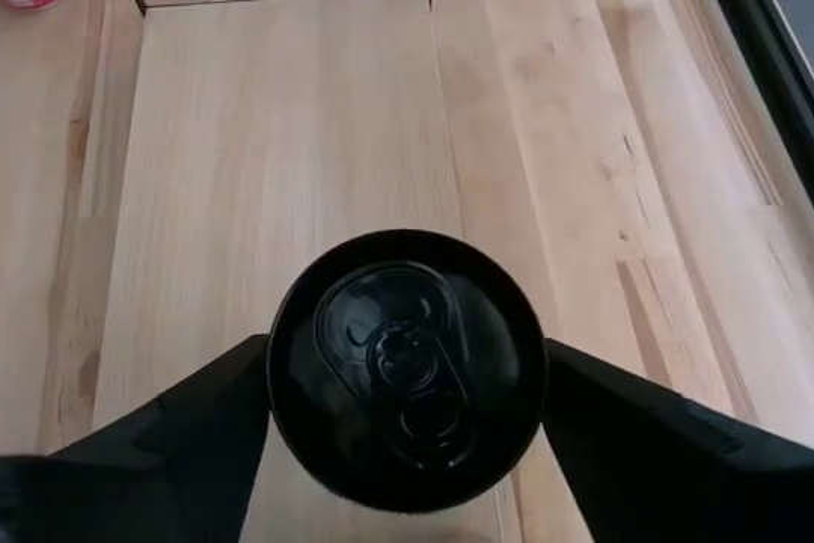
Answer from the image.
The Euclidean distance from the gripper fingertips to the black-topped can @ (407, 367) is 0.02 metres.
